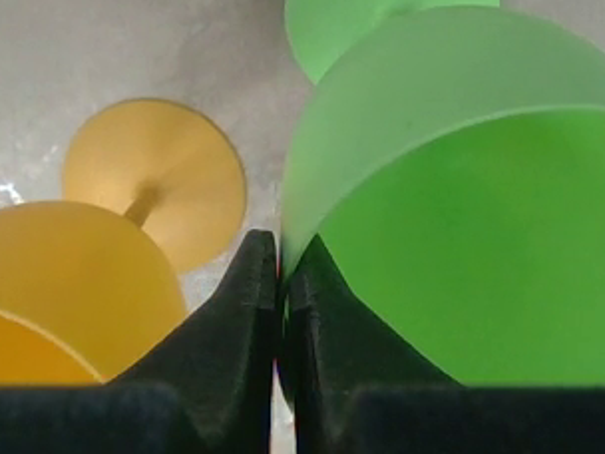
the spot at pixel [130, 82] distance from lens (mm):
297
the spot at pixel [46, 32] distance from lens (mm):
292
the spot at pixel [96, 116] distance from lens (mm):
302
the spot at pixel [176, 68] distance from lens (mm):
294
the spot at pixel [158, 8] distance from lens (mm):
286
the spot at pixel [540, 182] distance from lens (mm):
180
